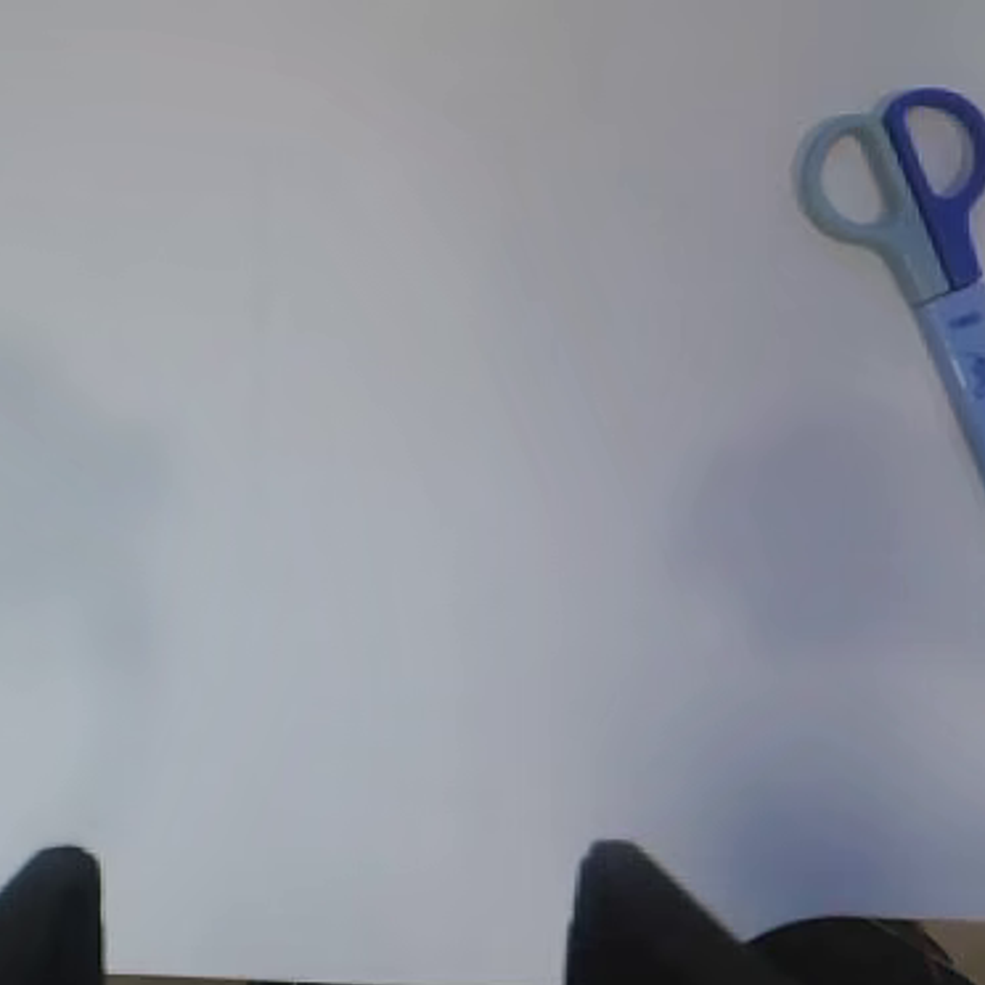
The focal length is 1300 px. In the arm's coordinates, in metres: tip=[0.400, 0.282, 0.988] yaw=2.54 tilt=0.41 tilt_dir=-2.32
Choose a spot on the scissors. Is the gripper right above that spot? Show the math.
Scissors: pixel (920, 231)
Spot straight below the gripper: (269, 739)
Error right in the image ≈ 0.171 m
Error up in the image ≈ 0.137 m
Image right, in the arm's axes = (cos(yaw), sin(yaw)) = (cos(2.54), sin(2.54)) = (-0.824, 0.566)
Image up, in the arm's axes = (-sin(yaw), cos(yaw)) = (-0.566, -0.824)
Move = error right * image right + error up * image up = 0.171 * (-0.824, 0.566) + 0.137 * (-0.566, -0.824) = (-0.218, -0.016) m
New position = tip + move = (0.400, 0.282) + (-0.218, -0.016) = (0.182, 0.266) m
Distance to move = sqrt((-0.218)^2 + (-0.016)^2) = 0.219 m
Lined up (within 0.02 m)? 0.219 >= 0.02, so no
